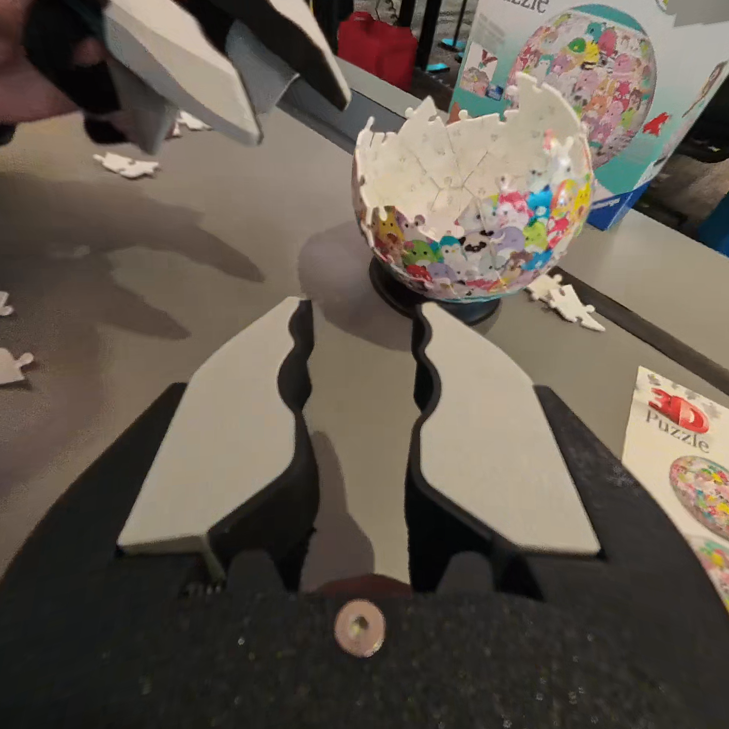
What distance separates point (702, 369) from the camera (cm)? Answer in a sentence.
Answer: From the lens, point (702, 369) is about 27.0cm away.
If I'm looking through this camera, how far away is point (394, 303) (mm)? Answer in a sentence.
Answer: Point (394, 303) has a depth from the camera of 259mm.
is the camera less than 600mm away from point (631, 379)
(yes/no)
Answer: Yes
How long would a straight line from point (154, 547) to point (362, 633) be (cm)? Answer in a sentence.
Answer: Taking depth into account, point (154, 547) and point (362, 633) are 3.2cm apart.
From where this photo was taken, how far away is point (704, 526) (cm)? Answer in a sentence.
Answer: In this image, the depth of point (704, 526) is roughly 20.0cm.
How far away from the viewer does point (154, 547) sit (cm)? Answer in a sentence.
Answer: In this image, the depth of point (154, 547) is roughly 6.3cm.
